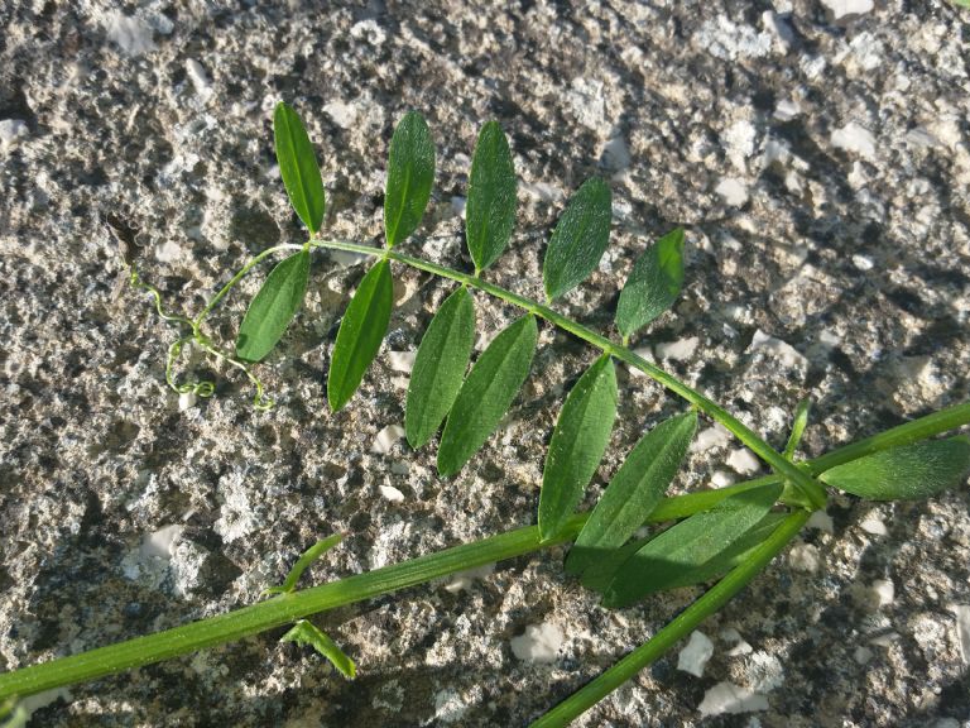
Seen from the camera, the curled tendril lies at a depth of 17.9 cm.
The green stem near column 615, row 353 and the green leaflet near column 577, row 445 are 1.1 cm apart.
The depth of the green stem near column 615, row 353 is 16.8 cm.
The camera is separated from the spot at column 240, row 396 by 17.8 cm.
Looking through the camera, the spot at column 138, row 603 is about 16.7 cm away.
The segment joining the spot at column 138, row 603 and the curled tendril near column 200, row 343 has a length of 3.1 cm.
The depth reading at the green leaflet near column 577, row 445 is 16.5 cm.
